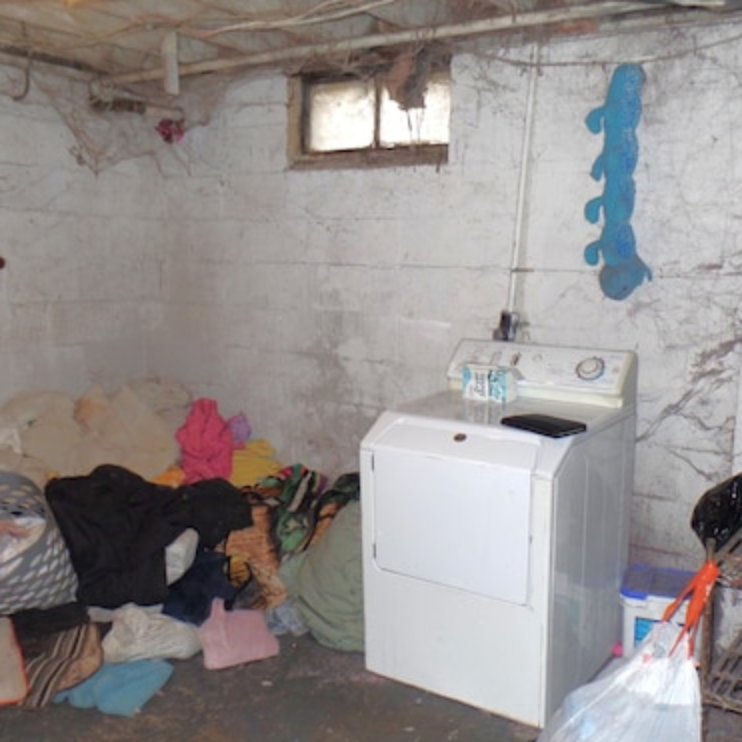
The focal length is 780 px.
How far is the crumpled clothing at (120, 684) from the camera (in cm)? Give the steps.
Endpoints: (55, 696), (166, 683)
Actual span ≈ 36.1 cm
Apparent span = √((166 − 55)² + (696 − 683)²) = 112 px
Distance = focal length × actual span / apparent span = 780 × 36.1 / 112 = 251.4 cm
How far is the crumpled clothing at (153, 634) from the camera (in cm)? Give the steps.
Endpoints: (102, 639), (199, 634)
Actual span ≈ 33.6 cm
Apparent span = √((199 − 102)² + (639 − 634)²) = 97 px
Distance = focal length × actual span / apparent span = 780 × 33.6 / 97 = 270.2 cm
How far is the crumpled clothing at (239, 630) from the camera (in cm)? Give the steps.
Endpoints: (199, 641), (278, 641)
Actual span ≈ 28.3 cm
Apparent span = 278 − 199 = 79 px
Distance = focal length × actual span / apparent span = 780 × 28.3 / 79 = 279.4 cm
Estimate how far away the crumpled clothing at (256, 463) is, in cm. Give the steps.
Endpoints: (229, 480), (277, 456)
Actual span ≈ 25.8 cm
Apparent span = √((277 − 229)² + (480 − 456)²) = 54 px
Distance = focal length × actual span / apparent span = 780 × 25.8 / 54 = 372.7 cm
